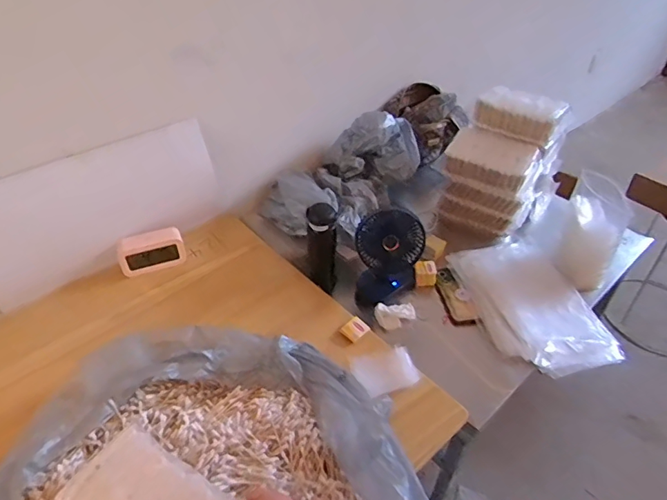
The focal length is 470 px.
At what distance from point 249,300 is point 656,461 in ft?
3.788

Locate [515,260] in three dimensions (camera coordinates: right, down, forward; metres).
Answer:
(0.425, 0.025, 1.096)

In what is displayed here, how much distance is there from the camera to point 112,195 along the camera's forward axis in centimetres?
103.7

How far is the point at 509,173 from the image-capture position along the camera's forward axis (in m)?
1.101

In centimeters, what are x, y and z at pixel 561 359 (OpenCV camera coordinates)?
(43.8, 21.0, 90.0)

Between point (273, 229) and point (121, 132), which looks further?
point (273, 229)

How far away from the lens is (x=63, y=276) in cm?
100.0

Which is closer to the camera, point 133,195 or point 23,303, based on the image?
point 23,303

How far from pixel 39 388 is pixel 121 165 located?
1.560ft

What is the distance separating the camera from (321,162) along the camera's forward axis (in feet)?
4.119

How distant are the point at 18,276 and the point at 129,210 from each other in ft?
0.832

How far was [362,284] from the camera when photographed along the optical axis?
1.054 m

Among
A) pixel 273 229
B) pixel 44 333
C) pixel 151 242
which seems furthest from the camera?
pixel 273 229

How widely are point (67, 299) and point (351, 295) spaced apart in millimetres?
610

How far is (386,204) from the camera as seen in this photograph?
1217mm

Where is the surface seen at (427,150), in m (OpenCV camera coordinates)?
(0.298, -0.316, 1.484)

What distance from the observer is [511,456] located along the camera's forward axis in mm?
1181

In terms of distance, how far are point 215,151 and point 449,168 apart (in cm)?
58.8

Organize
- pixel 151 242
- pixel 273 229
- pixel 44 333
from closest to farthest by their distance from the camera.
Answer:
pixel 44 333, pixel 151 242, pixel 273 229

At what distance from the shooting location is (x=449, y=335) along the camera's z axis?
0.980 m

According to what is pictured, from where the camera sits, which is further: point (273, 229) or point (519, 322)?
point (273, 229)

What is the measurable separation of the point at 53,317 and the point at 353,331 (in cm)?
60.7

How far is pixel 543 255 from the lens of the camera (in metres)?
1.115
